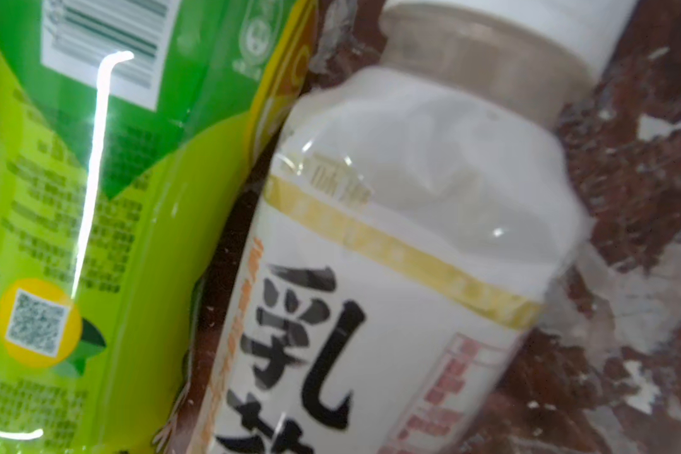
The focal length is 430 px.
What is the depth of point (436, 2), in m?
0.07
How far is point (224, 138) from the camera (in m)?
0.09
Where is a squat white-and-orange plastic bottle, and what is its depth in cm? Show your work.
Location: (420, 220)
Opposite edges: (253, 224), (533, 322)
Span in pixels = √((533 - 253)² + (322 - 224)²) = 297 px
Actual span ≈ 5.2 cm
Depth = focal length × actual span / span in pixels = 430 × 5.2 / 297 = 7.5 cm
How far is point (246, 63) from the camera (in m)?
0.08
